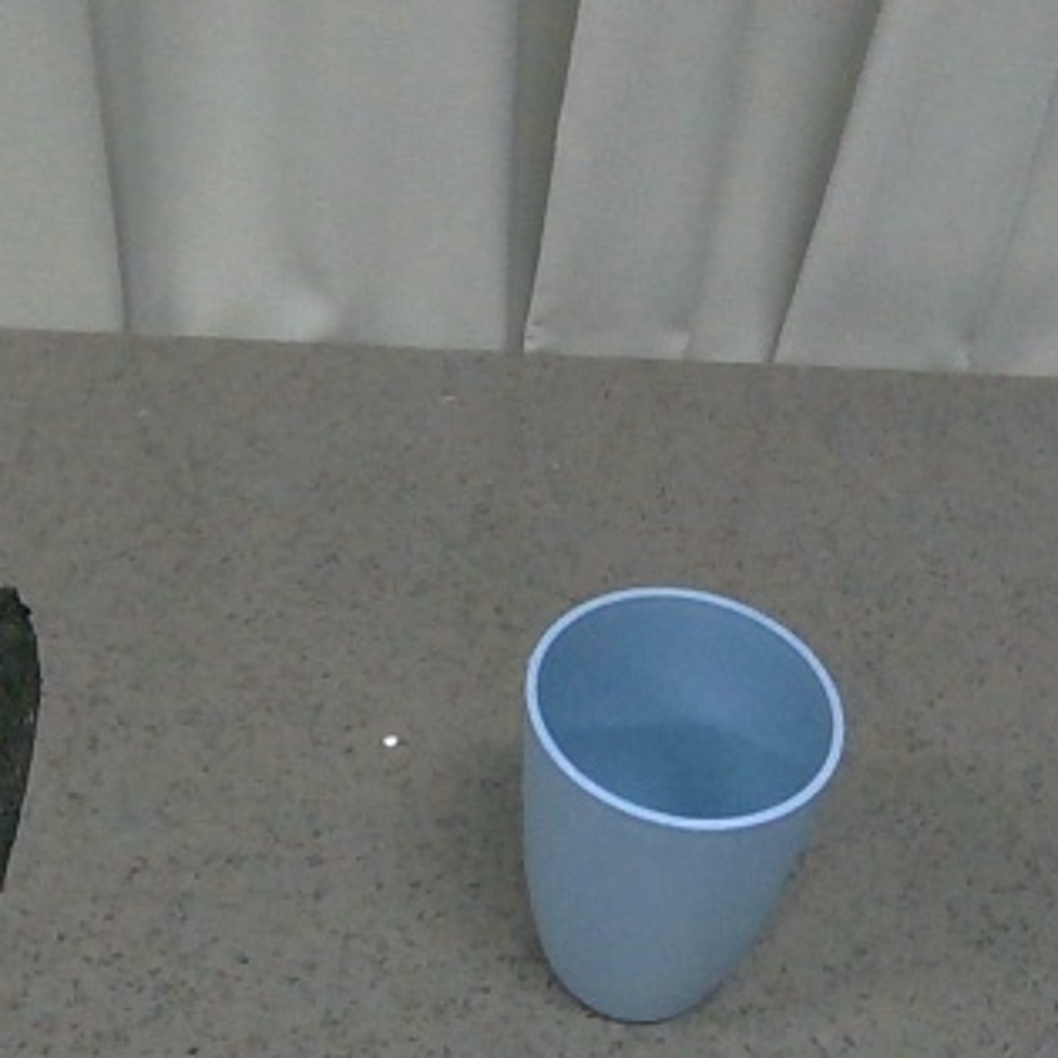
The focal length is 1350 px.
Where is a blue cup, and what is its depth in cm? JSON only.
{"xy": [683, 743], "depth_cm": 38.8}
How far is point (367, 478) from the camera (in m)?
0.57
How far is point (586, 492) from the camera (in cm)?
57.2
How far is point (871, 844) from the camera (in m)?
0.43
